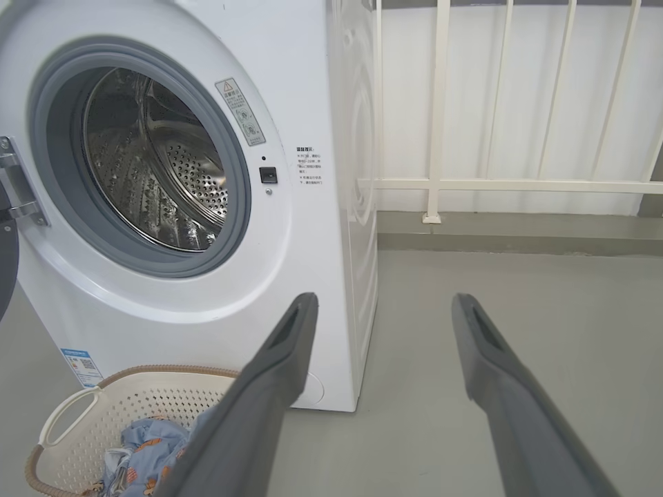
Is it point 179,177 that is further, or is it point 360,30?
point 179,177

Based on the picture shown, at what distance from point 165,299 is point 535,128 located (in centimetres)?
117.6

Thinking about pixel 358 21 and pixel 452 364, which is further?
pixel 452 364

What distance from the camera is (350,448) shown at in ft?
1.886

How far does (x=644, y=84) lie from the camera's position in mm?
936

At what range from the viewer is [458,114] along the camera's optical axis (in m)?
1.115

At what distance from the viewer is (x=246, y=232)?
0.504 m

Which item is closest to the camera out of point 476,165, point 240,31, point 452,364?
point 240,31

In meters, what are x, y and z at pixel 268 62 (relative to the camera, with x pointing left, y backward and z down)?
(0.068, -0.377, -0.201)

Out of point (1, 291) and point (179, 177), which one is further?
point (179, 177)

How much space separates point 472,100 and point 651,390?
935 millimetres

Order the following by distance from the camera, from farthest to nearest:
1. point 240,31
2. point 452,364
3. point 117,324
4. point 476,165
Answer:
1. point 476,165
2. point 452,364
3. point 117,324
4. point 240,31

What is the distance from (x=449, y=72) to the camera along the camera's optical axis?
106.7cm

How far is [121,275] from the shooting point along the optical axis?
0.593 m

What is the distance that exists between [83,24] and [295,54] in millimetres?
262

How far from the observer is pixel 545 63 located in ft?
3.233

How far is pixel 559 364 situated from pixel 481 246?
532 millimetres

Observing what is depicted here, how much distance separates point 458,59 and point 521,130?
31.7cm

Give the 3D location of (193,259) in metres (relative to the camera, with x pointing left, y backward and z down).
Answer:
(0.208, -0.546, 0.017)

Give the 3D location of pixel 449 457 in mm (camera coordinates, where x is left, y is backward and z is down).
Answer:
(-191, -535, 342)

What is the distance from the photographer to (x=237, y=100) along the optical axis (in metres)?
0.420

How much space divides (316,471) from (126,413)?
1.122ft

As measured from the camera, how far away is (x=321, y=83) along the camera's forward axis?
37.3 centimetres
